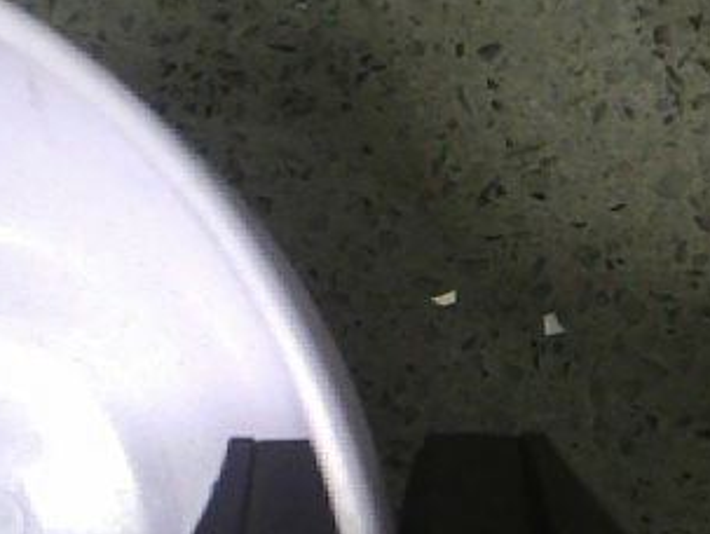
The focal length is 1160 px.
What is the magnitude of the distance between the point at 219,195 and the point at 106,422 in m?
0.061

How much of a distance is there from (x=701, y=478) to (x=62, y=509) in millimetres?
83

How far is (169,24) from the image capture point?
16.0cm

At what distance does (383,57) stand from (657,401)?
5.7 cm

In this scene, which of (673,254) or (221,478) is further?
(673,254)

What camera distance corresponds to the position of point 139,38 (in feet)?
0.529

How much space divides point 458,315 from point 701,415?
0.033m

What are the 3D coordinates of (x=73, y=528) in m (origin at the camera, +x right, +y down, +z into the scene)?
(-0.037, 0.034, 0.157)

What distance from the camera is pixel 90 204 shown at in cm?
13.9

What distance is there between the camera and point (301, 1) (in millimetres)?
156

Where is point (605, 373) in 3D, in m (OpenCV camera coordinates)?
(0.032, 0.014, 0.148)

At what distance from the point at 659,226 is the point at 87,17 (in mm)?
83

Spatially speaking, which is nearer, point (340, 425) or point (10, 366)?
point (340, 425)

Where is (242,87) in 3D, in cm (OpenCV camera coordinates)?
(-1.5, -2.4, 15.8)

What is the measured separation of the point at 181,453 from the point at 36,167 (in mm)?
40

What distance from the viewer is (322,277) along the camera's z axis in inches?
6.10

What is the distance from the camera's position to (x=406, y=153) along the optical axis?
0.503ft

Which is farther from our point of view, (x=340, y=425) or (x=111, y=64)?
(x=111, y=64)

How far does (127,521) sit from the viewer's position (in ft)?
0.506

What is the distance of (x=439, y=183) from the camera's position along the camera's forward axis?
0.500 feet

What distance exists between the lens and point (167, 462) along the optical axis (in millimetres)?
151
